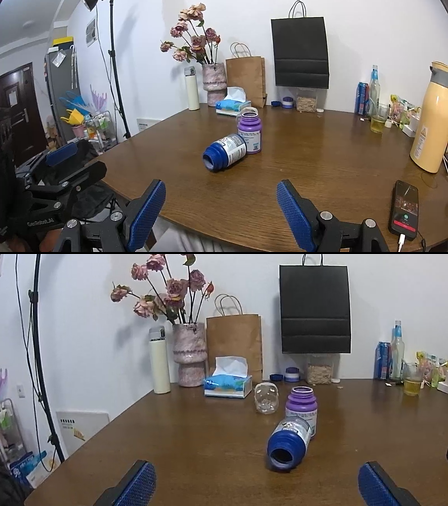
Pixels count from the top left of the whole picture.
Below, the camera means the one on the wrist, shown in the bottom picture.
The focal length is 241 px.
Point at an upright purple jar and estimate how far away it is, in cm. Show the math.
Pixel: (301, 410)
Opposite edges: (285, 410), (317, 412)
Apparent size = √((317 − 285)² + (412 − 410)²) = 32 px
Physical size ≈ 6.1 cm
Distance = focal length × physical size / apparent size = 241 × 6.1 / 32 = 45.9 cm
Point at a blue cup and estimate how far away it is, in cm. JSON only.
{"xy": [290, 443], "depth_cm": 35.2}
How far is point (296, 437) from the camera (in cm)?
35.9
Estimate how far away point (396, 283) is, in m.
0.855
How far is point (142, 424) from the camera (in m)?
0.544
